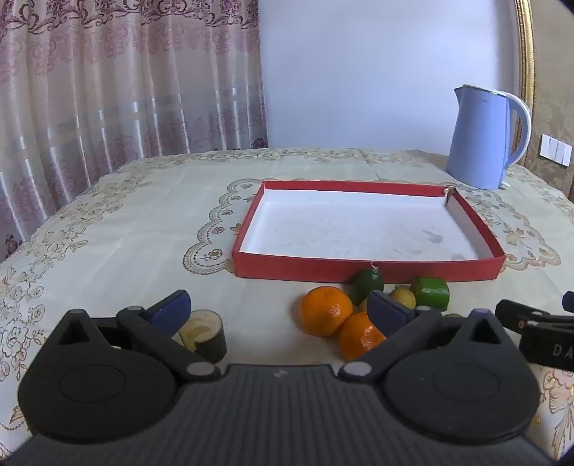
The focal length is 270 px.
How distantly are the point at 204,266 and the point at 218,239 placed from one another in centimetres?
5.6

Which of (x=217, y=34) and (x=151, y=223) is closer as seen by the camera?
(x=151, y=223)

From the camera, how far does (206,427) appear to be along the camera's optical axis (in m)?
0.040

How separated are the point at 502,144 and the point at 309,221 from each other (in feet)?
1.630

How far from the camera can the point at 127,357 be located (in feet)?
0.186

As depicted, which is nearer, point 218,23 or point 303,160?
point 303,160

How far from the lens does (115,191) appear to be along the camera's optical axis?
1.734 feet

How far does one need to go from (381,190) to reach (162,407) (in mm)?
416

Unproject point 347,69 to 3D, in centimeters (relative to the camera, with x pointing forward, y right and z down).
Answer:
(104.9, 30.8, -72.3)

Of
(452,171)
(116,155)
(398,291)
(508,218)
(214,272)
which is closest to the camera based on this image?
(398,291)

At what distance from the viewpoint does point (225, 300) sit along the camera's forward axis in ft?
0.835

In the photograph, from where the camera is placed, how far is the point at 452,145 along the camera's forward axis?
20.60 inches

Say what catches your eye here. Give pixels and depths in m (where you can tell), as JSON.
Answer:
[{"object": "blue electric kettle", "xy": [483, 138], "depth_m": 0.439}, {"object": "embroidered cloth", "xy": [144, 229], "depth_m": 0.373}, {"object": "dark green fruit", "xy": [366, 285]}, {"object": "shallow red tray", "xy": [323, 270], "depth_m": 0.256}]

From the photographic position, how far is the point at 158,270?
0.293 m

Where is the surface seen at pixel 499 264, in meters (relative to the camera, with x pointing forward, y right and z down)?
(0.230, 0.254, 0.044)

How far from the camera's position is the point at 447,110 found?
936 mm

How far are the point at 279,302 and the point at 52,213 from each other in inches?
29.19

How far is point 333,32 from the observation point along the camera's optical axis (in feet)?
3.196
